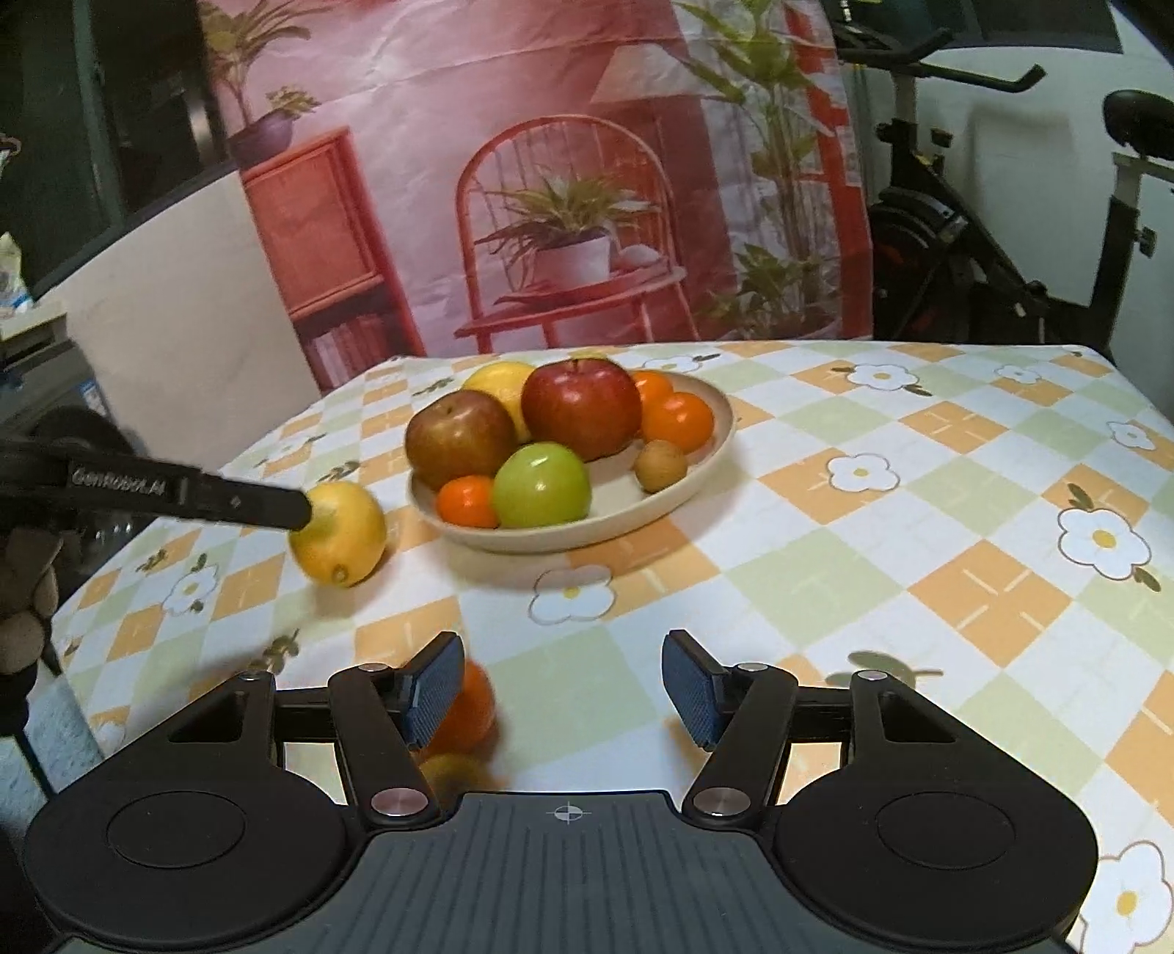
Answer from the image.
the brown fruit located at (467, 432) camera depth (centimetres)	30
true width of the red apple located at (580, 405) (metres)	0.07
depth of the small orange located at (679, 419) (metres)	0.30
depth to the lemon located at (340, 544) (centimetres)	26
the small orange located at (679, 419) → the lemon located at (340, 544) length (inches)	8
